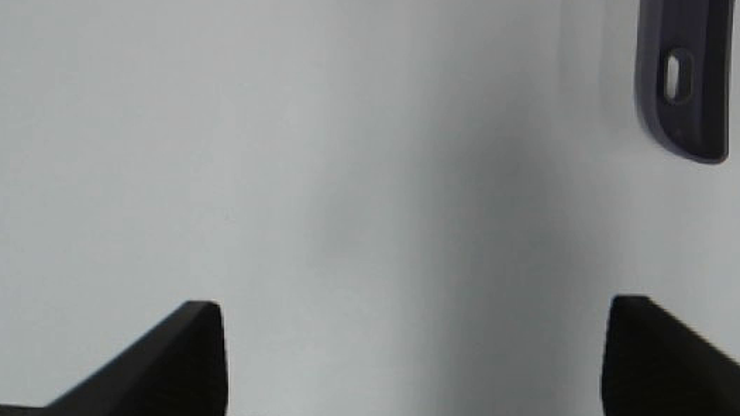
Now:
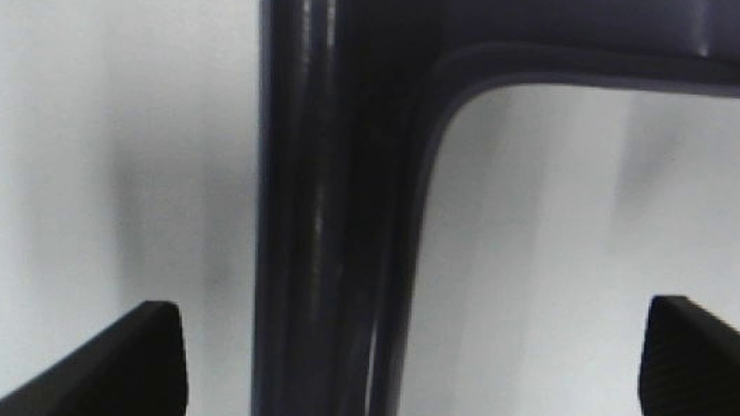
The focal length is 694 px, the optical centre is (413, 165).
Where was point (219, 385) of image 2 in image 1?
out of view
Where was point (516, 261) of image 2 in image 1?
out of view
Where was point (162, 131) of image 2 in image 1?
out of view
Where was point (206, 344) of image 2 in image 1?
out of view
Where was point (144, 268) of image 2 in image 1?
out of view
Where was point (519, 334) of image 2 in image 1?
out of view
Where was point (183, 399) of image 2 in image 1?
on the gripper
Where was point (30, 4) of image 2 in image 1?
out of view
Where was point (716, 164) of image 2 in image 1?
out of view
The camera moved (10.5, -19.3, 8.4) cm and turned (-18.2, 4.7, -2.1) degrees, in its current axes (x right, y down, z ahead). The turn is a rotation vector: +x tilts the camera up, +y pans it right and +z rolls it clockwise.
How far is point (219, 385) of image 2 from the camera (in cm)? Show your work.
Match in image 1: out of view, so can't triangulate
Estimated depth: about 15.9 cm
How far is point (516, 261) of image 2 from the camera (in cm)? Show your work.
Match in image 1: out of view, so can't triangulate
Estimated depth: about 15.6 cm
